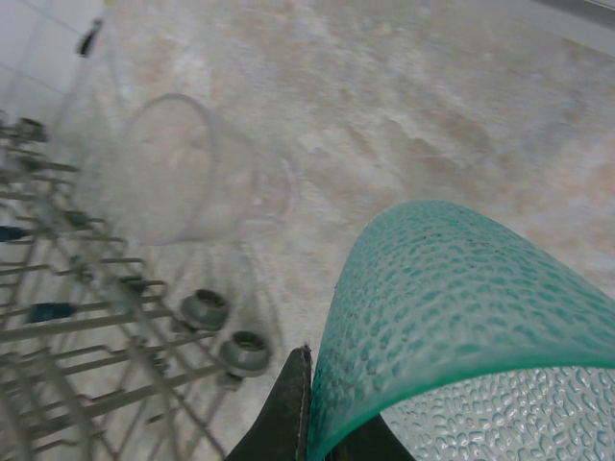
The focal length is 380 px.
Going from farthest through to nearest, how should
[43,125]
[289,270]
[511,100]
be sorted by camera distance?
[43,125]
[289,270]
[511,100]

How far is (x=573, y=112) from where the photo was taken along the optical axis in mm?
187

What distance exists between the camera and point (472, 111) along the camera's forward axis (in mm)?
211

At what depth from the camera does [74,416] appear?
5.77 inches

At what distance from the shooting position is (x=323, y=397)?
7.3 cm

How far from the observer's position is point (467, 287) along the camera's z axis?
0.242 ft

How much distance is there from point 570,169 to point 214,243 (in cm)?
23.9

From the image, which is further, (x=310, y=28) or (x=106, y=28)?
(x=106, y=28)

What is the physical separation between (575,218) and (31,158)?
1.339 feet

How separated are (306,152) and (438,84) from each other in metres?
0.095

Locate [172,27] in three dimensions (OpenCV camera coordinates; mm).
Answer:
(-129, -190, 347)

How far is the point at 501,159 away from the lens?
0.202 meters

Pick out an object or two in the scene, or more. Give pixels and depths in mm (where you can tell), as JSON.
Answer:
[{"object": "clear glass", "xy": [178, 182]}, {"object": "teal cup", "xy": [461, 317], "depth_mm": 67}]

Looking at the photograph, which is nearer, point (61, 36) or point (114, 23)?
point (114, 23)

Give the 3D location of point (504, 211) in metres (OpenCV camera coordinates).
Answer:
(0.103, -0.010, 0.199)

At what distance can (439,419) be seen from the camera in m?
0.118

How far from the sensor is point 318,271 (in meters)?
0.252

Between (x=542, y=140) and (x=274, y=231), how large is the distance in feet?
0.567
